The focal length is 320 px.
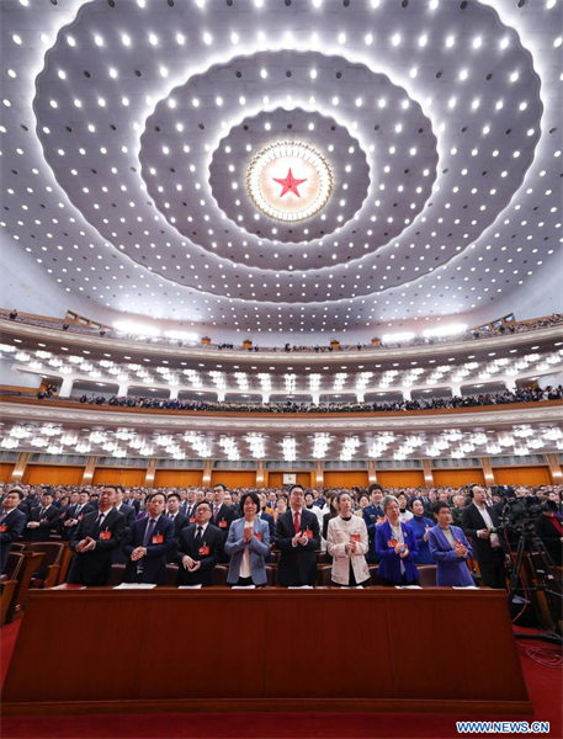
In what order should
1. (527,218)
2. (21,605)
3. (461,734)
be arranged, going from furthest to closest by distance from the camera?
(527,218)
(21,605)
(461,734)

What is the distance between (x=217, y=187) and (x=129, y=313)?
13384 millimetres

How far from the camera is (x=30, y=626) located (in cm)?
230

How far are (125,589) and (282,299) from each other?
21552mm

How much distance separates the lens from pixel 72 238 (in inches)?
679

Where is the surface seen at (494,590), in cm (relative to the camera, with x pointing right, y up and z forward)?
(161, -167, 241)

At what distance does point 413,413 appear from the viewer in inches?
653

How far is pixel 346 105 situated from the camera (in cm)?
1229

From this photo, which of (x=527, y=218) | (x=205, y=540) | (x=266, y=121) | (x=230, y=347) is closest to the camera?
(x=205, y=540)

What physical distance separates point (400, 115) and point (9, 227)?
19387 millimetres

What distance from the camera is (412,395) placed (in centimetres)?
2283

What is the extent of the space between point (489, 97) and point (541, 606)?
1555 cm

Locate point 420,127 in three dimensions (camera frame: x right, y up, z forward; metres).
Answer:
(5.44, 9.46, 12.48)

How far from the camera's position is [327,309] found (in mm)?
24125

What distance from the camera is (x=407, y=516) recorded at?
506cm

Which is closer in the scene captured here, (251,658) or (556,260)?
(251,658)

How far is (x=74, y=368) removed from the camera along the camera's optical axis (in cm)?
2053

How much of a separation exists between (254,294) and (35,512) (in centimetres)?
1816

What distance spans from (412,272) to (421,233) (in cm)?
314

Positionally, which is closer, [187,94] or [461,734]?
[461,734]

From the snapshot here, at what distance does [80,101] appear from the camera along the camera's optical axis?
11.7 metres

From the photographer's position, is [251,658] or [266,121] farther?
[266,121]

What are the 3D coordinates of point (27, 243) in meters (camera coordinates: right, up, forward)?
(-13.91, 6.92, 17.50)
